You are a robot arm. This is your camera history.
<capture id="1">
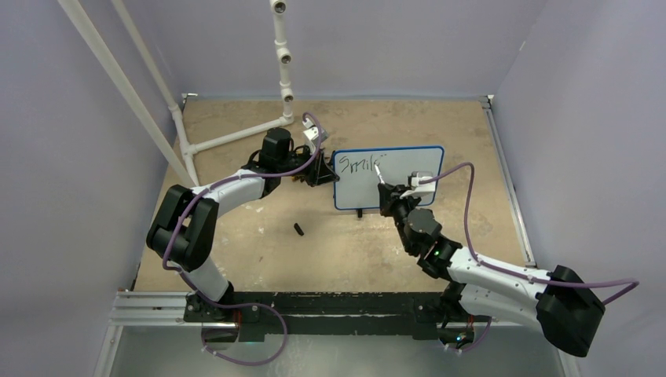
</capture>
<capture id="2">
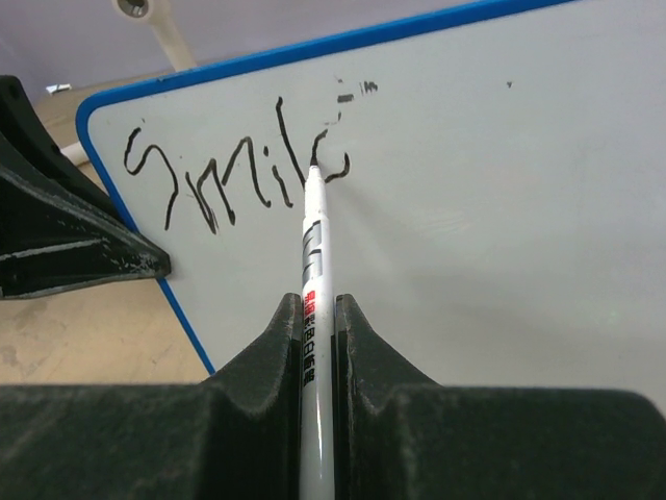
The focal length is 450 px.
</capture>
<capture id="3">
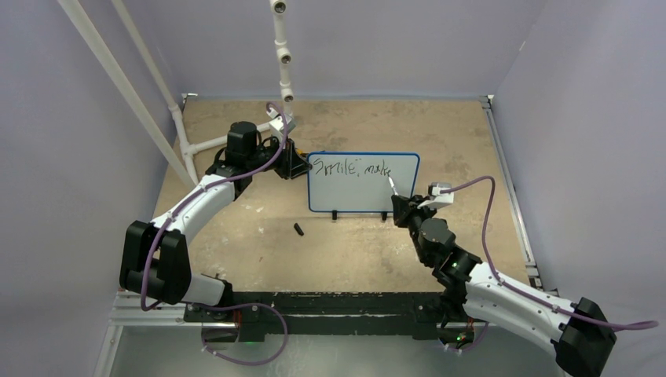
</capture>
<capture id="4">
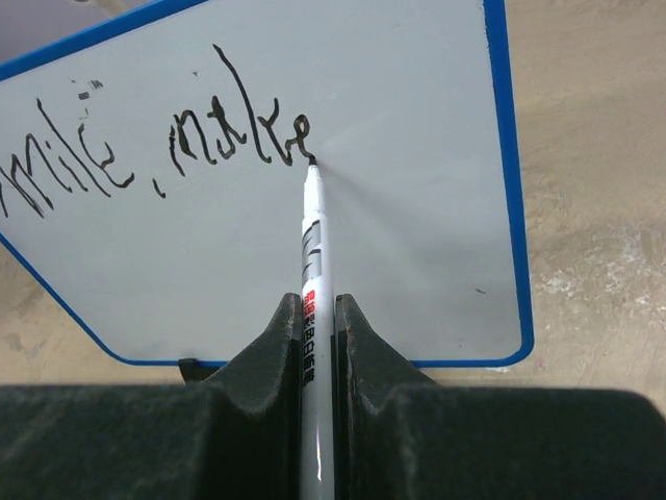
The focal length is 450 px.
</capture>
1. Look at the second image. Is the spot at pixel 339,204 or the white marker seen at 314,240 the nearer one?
the white marker seen at 314,240
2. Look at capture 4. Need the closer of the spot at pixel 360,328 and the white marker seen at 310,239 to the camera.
the spot at pixel 360,328
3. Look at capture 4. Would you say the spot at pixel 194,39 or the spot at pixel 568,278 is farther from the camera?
the spot at pixel 568,278
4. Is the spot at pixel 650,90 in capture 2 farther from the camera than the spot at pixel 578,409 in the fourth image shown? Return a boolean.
true
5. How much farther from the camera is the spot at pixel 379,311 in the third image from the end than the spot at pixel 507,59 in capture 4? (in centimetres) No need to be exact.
8 cm
